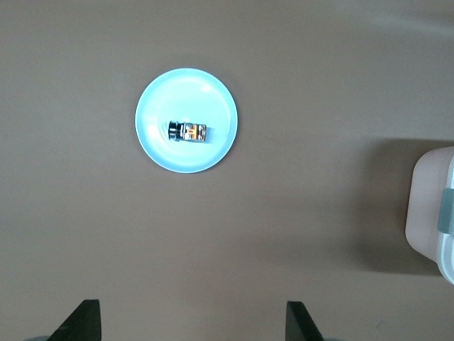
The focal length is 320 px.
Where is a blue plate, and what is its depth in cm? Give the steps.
Pixel: (183, 94)
Edge pixels: (186, 68), (186, 172)
Span in the image = 172 - 68 = 104 px
Physical span: about 18.5 cm
Distance = focal length * physical span / span in the image = 320 * 18.5 / 104 = 56.9 cm
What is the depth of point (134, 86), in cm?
58.4
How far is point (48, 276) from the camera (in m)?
0.63
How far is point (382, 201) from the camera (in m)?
0.60
